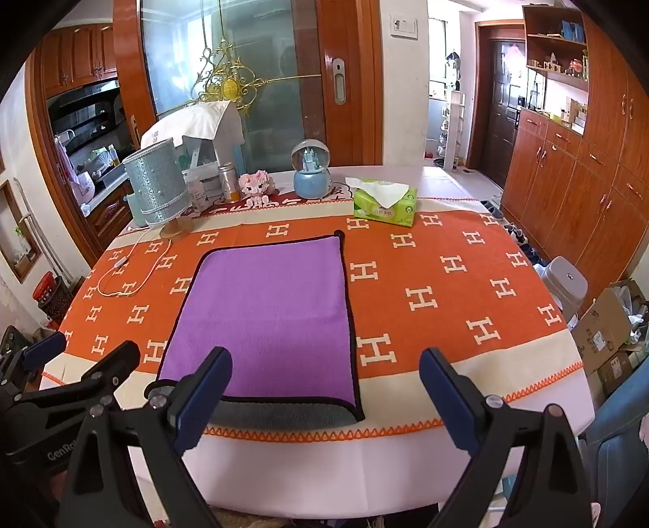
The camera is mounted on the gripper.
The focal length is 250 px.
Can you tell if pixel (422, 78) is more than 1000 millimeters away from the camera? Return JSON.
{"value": false}

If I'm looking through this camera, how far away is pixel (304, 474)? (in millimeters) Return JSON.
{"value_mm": 213}

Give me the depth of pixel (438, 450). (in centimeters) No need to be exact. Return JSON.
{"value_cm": 22}

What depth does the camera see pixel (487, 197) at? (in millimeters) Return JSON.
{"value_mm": 2138}

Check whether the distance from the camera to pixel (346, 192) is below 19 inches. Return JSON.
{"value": false}

